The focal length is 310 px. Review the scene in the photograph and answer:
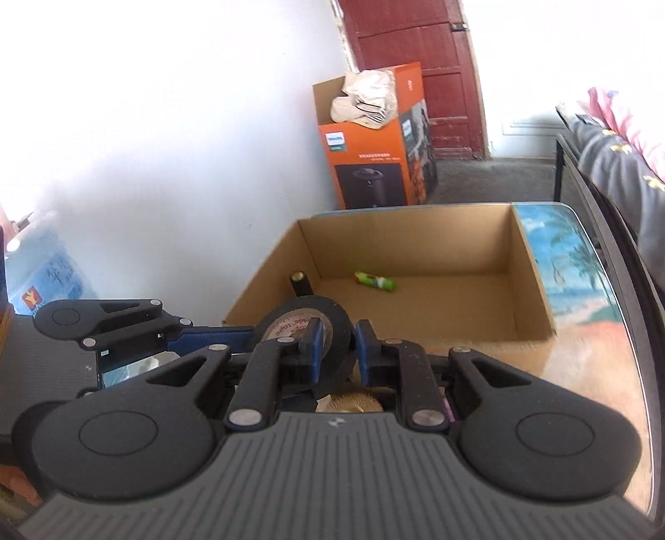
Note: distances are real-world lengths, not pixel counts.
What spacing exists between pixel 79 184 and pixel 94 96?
10.58 inches

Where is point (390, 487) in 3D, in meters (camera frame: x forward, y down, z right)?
(0.039, 0.037, 0.009)

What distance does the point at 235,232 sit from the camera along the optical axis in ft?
3.849

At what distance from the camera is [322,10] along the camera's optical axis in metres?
1.575

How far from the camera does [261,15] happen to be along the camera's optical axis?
1.132m

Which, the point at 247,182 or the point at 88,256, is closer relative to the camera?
the point at 88,256

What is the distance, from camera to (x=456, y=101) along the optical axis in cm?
176.6

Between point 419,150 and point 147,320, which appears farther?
point 419,150

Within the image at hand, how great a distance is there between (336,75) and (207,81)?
1053mm

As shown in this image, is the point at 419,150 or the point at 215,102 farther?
the point at 419,150

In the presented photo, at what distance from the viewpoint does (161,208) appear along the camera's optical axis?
2.896ft

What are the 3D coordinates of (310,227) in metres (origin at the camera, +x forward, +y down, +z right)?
(0.467, -0.044, -0.040)

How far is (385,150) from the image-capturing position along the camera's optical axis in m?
1.365

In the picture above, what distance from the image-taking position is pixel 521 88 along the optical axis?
149.9 centimetres

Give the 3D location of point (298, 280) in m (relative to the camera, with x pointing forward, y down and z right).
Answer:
(0.401, 0.031, -0.050)

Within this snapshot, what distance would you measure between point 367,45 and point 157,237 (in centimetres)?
183.3

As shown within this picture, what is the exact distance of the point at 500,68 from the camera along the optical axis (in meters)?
1.488

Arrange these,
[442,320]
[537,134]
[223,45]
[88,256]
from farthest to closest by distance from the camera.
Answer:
[537,134], [223,45], [88,256], [442,320]

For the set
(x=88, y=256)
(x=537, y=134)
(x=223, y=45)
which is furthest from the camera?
(x=537, y=134)

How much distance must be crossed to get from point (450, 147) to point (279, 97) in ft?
4.126

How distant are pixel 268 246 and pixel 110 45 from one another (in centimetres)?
105.0

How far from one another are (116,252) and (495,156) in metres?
2.186

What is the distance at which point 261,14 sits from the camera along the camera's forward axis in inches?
44.56
